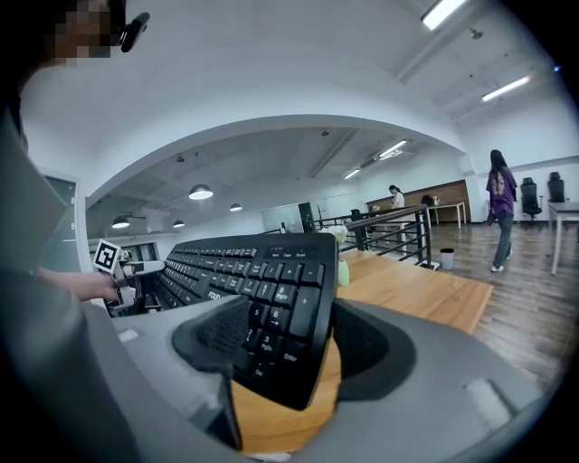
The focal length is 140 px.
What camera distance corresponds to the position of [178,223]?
17.085ft

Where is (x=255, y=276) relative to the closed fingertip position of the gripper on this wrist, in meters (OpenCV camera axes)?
(-0.023, -0.015, 0.004)

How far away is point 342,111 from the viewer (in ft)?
3.964

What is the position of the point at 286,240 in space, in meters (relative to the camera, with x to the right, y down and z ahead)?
(-0.004, 0.009, 0.119)

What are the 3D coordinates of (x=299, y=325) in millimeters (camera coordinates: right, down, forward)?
(6, 63, 81)

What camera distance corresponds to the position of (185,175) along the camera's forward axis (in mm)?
3557

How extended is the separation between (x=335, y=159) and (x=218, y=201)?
540.4 cm

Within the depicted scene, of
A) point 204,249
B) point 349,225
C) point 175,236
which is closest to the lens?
point 204,249

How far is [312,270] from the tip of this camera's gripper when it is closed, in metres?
0.034

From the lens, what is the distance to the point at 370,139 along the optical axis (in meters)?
3.681

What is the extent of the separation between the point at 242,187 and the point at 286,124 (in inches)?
209.10

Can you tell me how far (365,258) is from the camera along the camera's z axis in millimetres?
929

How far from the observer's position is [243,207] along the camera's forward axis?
5.935 m

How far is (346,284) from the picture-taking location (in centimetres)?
63.1

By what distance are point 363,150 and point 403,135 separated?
3.335m

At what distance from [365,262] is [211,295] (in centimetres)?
94.8

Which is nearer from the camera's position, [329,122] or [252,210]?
[329,122]

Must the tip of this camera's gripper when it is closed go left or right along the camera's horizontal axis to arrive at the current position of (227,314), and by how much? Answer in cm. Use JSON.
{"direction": "left", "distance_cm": 2.9}

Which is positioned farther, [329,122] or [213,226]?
[213,226]

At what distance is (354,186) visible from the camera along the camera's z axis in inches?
248.73

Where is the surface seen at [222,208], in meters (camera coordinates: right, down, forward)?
(-3.173, -1.054, 5.884)

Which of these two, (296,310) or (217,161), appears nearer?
(296,310)

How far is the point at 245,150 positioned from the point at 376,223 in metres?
3.789

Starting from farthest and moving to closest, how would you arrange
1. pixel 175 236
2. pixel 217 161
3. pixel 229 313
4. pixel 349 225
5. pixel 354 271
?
pixel 175 236 → pixel 217 161 → pixel 349 225 → pixel 354 271 → pixel 229 313

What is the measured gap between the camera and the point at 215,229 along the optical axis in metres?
5.745

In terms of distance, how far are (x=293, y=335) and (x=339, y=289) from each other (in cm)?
61.7

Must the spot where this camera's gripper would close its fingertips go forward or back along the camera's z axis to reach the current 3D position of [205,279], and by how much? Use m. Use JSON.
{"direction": "forward", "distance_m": 0.020}
